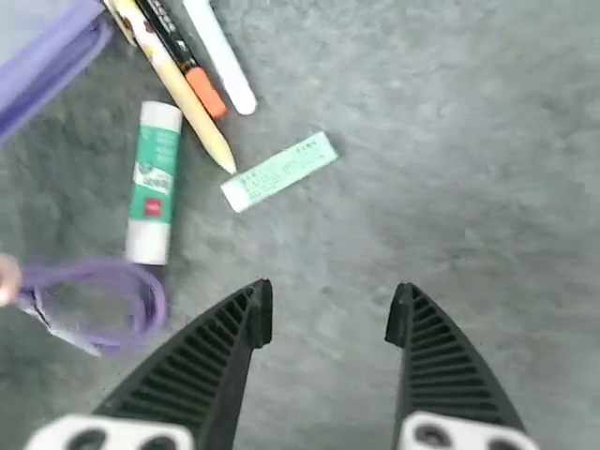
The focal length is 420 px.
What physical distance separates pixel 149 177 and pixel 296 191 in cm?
7.5

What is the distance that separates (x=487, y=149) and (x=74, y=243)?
8.93 inches

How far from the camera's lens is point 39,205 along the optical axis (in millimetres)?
228

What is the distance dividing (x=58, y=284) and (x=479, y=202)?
0.750 ft

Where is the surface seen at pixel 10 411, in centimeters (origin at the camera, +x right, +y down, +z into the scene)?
(-15.9, 9.9, 22.3)

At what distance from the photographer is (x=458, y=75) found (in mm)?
232

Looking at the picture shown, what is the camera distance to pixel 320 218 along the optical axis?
0.743 ft

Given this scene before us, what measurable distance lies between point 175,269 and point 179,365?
0.140 meters

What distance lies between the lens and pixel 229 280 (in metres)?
0.225

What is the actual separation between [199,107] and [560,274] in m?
0.208

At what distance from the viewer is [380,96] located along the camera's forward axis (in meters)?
0.231

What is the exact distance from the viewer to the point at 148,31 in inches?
8.84

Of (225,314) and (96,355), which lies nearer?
(225,314)

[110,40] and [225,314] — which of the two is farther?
[110,40]

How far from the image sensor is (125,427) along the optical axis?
0.072 m

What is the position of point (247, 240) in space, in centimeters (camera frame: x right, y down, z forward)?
(-3.3, 0.8, 22.6)

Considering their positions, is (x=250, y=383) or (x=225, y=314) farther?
(x=250, y=383)

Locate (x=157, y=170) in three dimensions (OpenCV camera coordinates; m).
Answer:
(-0.076, -0.028, 0.212)

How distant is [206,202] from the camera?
0.747 feet

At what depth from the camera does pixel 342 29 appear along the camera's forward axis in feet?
0.766

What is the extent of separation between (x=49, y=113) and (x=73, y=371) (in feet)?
0.457
